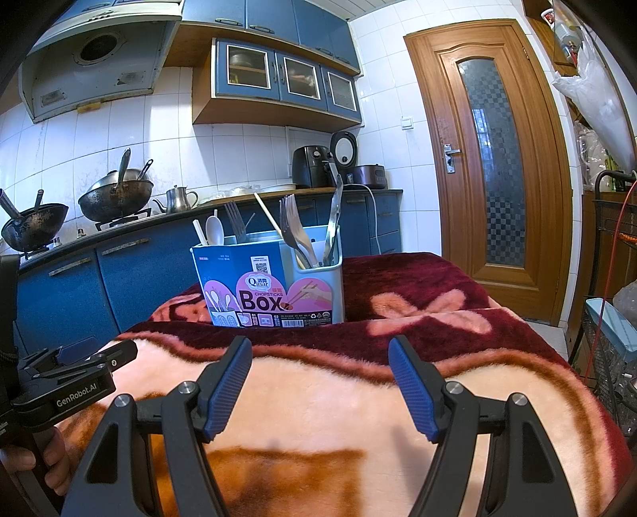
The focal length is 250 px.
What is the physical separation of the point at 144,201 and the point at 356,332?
87.8cm

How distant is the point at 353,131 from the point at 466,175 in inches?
34.76

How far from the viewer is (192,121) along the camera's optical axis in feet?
3.211

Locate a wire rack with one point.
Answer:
[609,350]

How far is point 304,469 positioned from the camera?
10.6cm

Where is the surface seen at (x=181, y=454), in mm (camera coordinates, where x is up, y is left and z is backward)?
(-46, 36, -43)

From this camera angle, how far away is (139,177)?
0.611 m

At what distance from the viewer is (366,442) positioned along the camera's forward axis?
4.79 inches

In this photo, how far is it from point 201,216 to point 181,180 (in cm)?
56.4

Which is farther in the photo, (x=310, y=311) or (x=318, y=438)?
(x=310, y=311)

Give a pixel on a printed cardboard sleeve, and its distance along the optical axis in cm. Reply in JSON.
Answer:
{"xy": [263, 286], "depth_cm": 27.1}

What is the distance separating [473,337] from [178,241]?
739 millimetres

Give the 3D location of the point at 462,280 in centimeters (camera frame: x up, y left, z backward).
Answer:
(-0.7, -22.9, -34.4)

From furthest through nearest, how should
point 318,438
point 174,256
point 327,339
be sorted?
1. point 174,256
2. point 327,339
3. point 318,438

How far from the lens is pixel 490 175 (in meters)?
1.031

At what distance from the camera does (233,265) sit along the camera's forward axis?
26.5 cm

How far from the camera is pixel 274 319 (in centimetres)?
29.1

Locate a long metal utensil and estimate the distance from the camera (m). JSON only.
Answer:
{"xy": [333, 223], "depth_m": 0.293}

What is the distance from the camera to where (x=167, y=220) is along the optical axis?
1.952 ft

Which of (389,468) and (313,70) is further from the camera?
(313,70)
